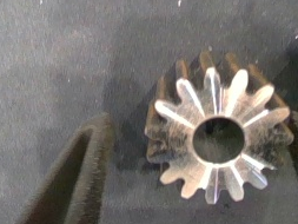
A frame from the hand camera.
1. Need to know how much deeper point (31, 55) is than point (61, 162). Reply in plain English.
Point (31, 55) is farther from the camera than point (61, 162) by 3.2cm.
2. please estimate depth for the smaller gear at (219, 141)
Reply in plain English.
The picture puts the smaller gear at (219, 141) at a depth of 11.1cm.
3. How much extra depth does point (139, 12) have over point (266, 97)? Reply in plain English.
The extra depth of point (139, 12) over point (266, 97) is 2.2cm.
4. How far off is point (146, 40) from whoever took this picture? Reply in plain English.
The distance from the camera to point (146, 40) is 12.4cm.
5. What is the distance between the camera and point (3, 60)? Reply in plain English.
The estimated depth of point (3, 60) from the camera is 13.0cm.
6. What's the camera's distance to point (78, 70)? Reply in plain English.
The z-distance from the camera to point (78, 70) is 12.9cm.
7. Not the pixel distance, the real one: how far is the smaller gear at (219, 141) from point (31, 55)? Reply in plain English.
The estimated distance from point (31, 55) to the smaller gear at (219, 141) is 6.7cm.
